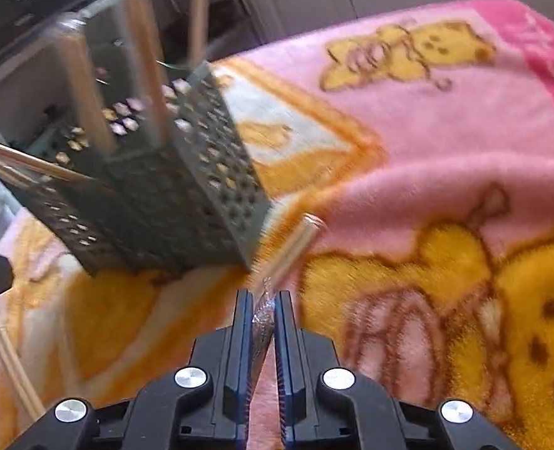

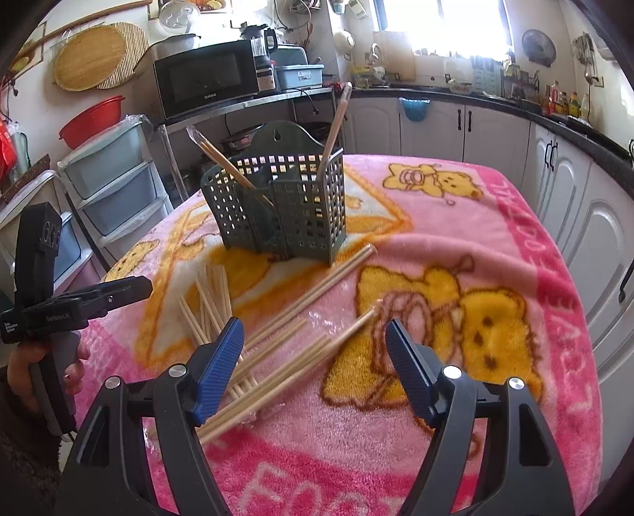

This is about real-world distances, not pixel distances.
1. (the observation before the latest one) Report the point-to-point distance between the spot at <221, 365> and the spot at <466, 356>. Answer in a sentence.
Going straight from the spot at <221, 365> to the spot at <466, 356> covers 0.137 metres.
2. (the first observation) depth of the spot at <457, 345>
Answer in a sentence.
The distance from the camera to the spot at <457, 345> is 0.172 metres.
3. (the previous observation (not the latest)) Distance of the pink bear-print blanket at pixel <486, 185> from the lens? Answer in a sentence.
The distance between the lens and the pink bear-print blanket at pixel <486, 185> is 0.219 metres.
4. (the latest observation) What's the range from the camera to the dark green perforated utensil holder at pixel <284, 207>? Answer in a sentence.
The camera is separated from the dark green perforated utensil holder at pixel <284, 207> by 0.267 metres.
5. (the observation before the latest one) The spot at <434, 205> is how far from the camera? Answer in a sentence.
Looking through the camera, the spot at <434, 205> is about 0.232 metres away.
